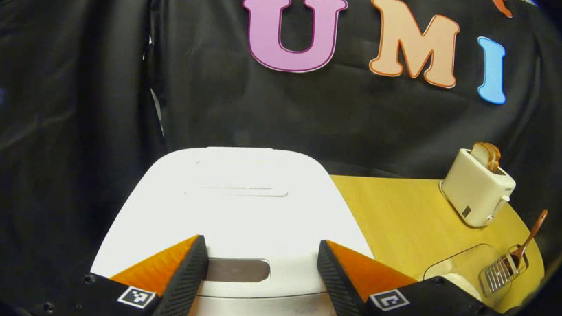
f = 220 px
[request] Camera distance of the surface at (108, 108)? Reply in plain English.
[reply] The distance from the camera to the surface at (108, 108) is 441 mm.
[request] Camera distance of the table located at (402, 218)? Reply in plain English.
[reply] The distance from the camera to the table located at (402, 218) is 434 mm.
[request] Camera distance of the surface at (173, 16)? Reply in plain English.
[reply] The distance from the camera to the surface at (173, 16) is 470 mm.
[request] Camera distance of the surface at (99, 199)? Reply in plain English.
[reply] The distance from the camera to the surface at (99, 199) is 442 mm.
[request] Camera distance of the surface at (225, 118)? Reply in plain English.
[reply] The distance from the camera to the surface at (225, 118) is 635 mm.
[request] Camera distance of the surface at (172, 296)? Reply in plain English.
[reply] The distance from the camera to the surface at (172, 296) is 74 mm.
